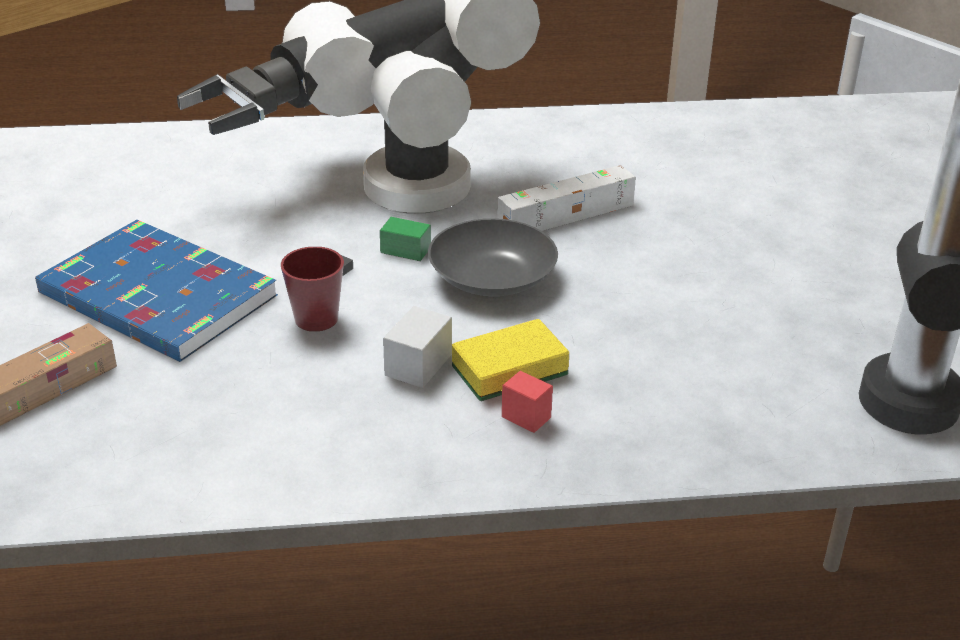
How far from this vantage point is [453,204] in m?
1.671

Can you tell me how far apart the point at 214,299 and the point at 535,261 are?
0.385m

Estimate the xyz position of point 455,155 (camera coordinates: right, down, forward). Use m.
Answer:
(-0.033, -0.222, 1.717)

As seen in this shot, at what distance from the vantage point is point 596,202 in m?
1.648

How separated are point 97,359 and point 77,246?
27.4 cm

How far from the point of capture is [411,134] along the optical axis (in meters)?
1.597

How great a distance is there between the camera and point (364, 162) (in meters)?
1.706

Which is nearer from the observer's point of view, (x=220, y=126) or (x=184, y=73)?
(x=220, y=126)

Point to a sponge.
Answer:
[509,357]

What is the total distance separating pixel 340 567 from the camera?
2347 mm

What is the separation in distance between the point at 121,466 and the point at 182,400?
0.111 m

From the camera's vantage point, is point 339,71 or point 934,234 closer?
point 934,234

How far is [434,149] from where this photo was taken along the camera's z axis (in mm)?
1643

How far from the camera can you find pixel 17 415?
131.7cm

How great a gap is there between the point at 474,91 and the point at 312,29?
2.397 meters

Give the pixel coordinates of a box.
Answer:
(417, 346)

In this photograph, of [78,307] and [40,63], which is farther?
[40,63]

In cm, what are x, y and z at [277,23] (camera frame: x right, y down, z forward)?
(-69.7, -102.1, 438.9)

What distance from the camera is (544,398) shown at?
129.8 centimetres
